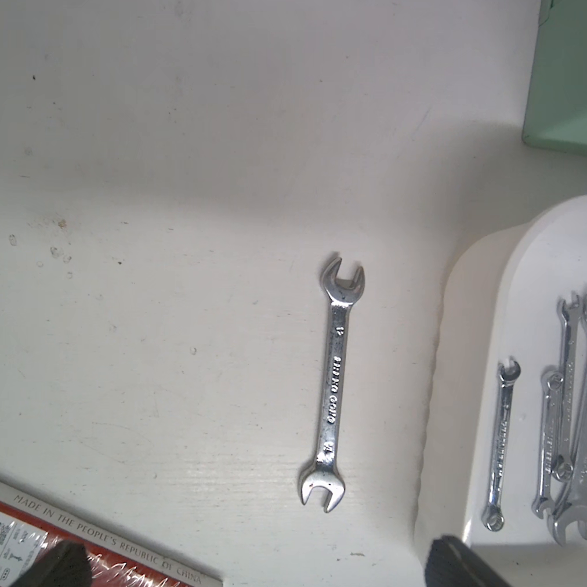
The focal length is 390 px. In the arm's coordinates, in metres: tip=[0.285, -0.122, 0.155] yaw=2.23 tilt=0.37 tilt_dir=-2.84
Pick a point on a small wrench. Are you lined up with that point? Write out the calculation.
Small wrench: pixel (551, 377)
Where the gripper would land: (230, 392)
Offset right in the image ≈ 0.216 m
Offset up in the image ≈ 0.002 m
Image right, in the arm's axes = (cos(yaw), sin(yaw)) = (cos(2.23), sin(2.23)) = (-0.612, 0.790)
Image up, in the arm's axes = (-sin(yaw), cos(yaw)) = (-0.790, -0.612)
Move = offset right × image right + offset up × image up = 0.216 × (-0.612, 0.790) + 0.002 × (-0.790, -0.612) = (-0.134, 0.169) m
Target = tip + move = (0.285, -0.122) + (-0.134, 0.169) = (0.151, 0.047) m
Length of the move = √((-0.134)² + 0.169²) = 0.216 m
Lined up (within 0.02 m)? 0.216 ≥ 0.02, so no
